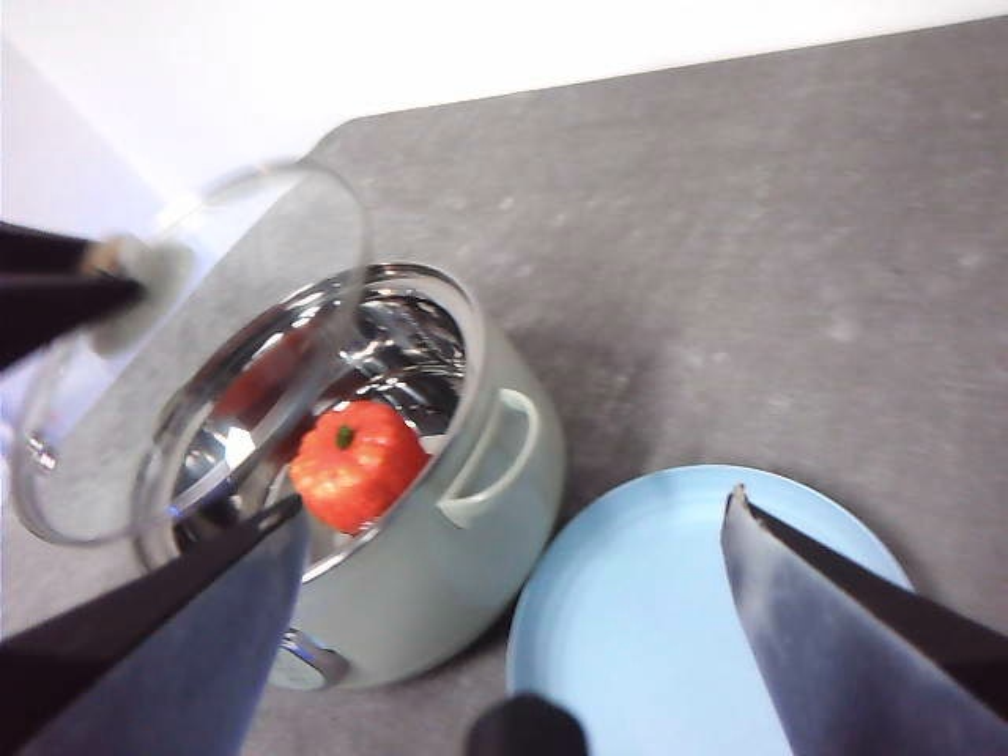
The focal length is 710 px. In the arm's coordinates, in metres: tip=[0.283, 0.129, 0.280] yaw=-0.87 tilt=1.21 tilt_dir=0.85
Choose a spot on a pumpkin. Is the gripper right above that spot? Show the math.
Pumpkin: pixel (359, 462)
Going straight down, the gripper lands: below the image
Gap right in the image ~ -0.158 m
Gap up in the image ~ 0.180 m
Image right, in the arm's axes = (cos(yaw), sin(yaw)) = (cos(-0.87), sin(-0.87)) = (0.645, -0.764)
Image up, in the arm's axes = (-sin(yaw), cos(yaw)) = (0.764, 0.645)
Move = gap right * image right + gap up * image up = -0.158 * (0.645, -0.764) + 0.180 * (0.764, 0.645) = (0.036, 0.237) m
Goal = tip + move = (0.283, 0.129) + (0.036, 0.237) = (0.319, 0.366) m
Length of the move = sqrt(0.036**2 + 0.237**2) = 0.240 m
Lined up (within 0.02 m)? 0.240 >= 0.02, so no
